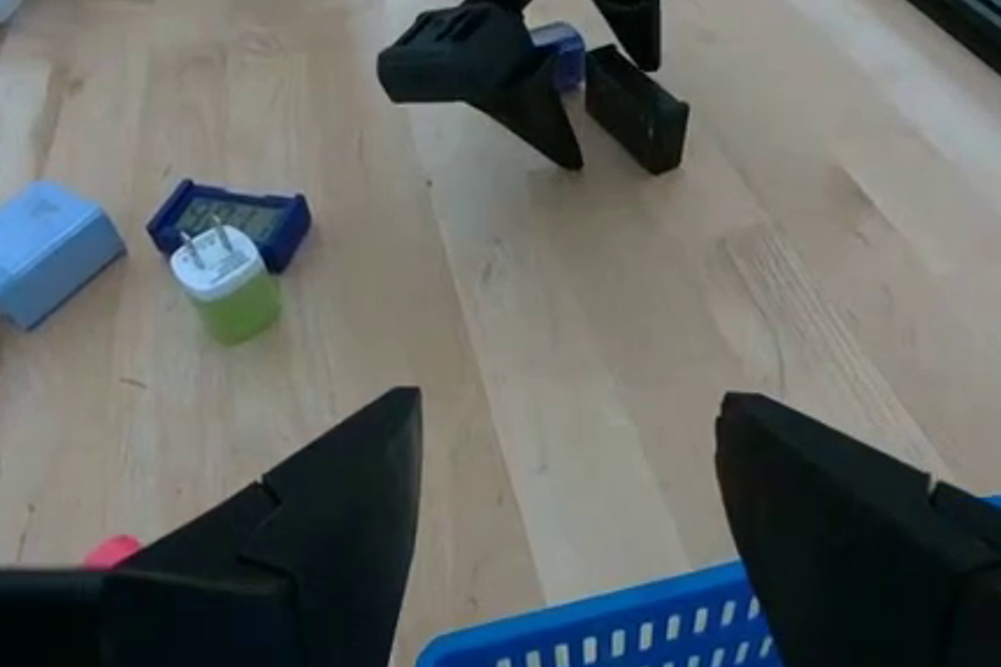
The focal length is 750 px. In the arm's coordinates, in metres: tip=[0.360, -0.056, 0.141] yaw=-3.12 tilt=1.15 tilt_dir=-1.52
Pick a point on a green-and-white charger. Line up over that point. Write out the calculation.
Green-and-white charger: pixel (224, 289)
Where the gripper would land: (570, 630)
Gap right in the image ~ -0.119 m
Gap up in the image ~ 0.133 m
Image right, in the arm's axes = (cos(yaw), sin(yaw)) = (cos(-3.12), sin(-3.12)) = (-1.000, -0.022)
Image up, in the arm's axes = (-sin(yaw), cos(yaw)) = (0.022, -1.000)
Move = gap right * image right + gap up * image up = -0.119 * (-1.000, -0.022) + 0.133 * (0.022, -1.000) = (0.122, -0.130) m
New position = tip + move = (0.360, -0.056) + (0.122, -0.130) = (0.482, -0.186) m
Length of the move = sqrt(0.122**2 + (-0.130)**2) = 0.178 m
Lined up already (within 0.02 m)? 0.178 >= 0.02, so no
